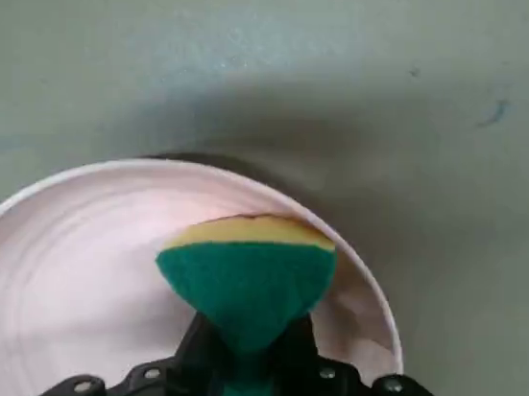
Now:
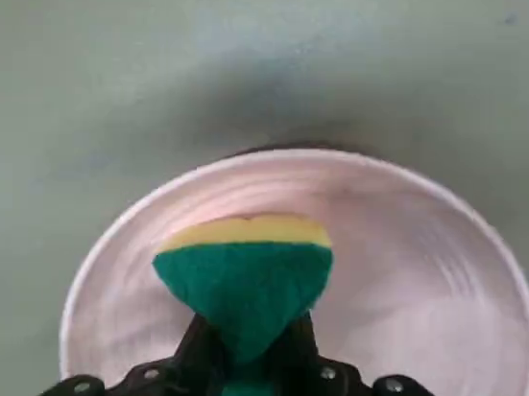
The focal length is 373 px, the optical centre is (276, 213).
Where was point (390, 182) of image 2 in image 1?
[279, 208]
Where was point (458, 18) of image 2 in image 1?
[366, 63]
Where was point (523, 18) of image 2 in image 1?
[425, 74]
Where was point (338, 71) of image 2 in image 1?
[248, 93]
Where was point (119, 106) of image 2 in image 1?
[30, 91]
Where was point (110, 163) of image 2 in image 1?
[16, 145]
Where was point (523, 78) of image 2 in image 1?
[422, 129]
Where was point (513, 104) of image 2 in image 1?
[410, 152]
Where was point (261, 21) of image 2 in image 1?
[178, 33]
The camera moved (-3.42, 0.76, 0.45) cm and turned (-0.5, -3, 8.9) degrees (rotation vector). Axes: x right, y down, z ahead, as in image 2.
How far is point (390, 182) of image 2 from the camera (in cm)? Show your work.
Match in image 1: (279, 208)
Lens distortion: small
With the camera's turn undone = (279, 208) rotated by (0.5, 3, -8.9) degrees = (297, 203)
Shift in x = 297 - 390 = -93 px
Pixels from centre = 297 - 276 = 21 px
Depth = (focal length × move right - pixels from centre × move ahead) / shift = (373 × (-3.42) - 21 × 0.45) / (-93) = (-1275.66 - 9.45) / (-93) = -1285.11 / (-93) = 13.8 cm
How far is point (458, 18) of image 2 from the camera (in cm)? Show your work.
Match in image 1: (366, 63)
Lens distortion: small
With the camera's turn undone = (366, 63) rotated by (0.5, 3, -8.9) degrees = (362, 43)
Shift in x = 362 - 458 = -96 px
Pixels from centre = 362 - 276 = 86 px
Depth = (focal length × move right - pixels from centre × move ahead) / shift = (373 × (-3.42) - 86 × 0.45) / (-96) = (-1275.66 - 38.7) / (-96) = -1314.36 / (-96) = 13.7 cm
